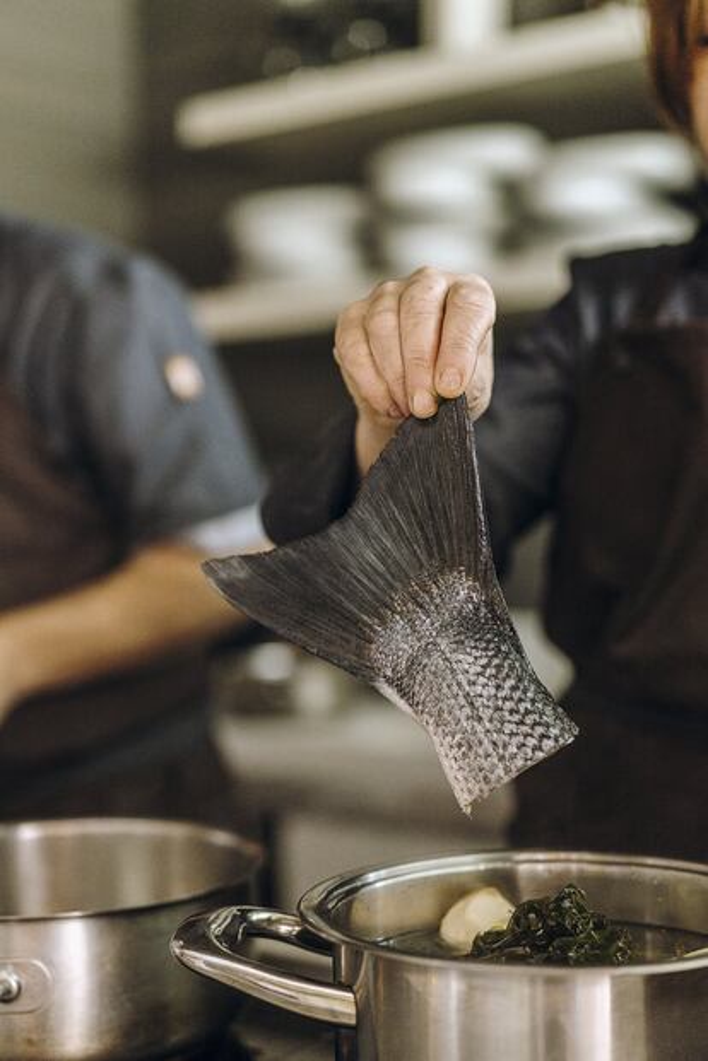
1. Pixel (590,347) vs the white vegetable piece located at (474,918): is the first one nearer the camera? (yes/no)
No.
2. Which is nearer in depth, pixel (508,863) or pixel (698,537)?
Pixel (508,863).
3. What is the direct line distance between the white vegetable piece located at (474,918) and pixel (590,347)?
About 0.69 meters.
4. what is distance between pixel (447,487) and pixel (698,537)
About 0.46 meters.
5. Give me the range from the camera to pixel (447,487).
About 1.42 meters.
